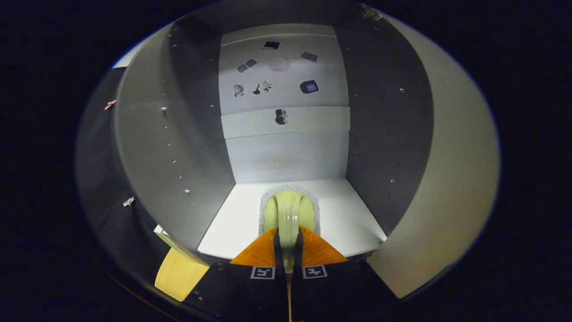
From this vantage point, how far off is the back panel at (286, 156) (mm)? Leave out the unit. 415
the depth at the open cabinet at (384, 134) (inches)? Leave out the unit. 8.2
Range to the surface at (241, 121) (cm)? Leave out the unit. 36.3
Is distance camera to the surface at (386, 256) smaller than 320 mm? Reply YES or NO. YES
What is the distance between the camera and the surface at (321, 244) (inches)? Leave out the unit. 4.0
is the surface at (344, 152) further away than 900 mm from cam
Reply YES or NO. NO
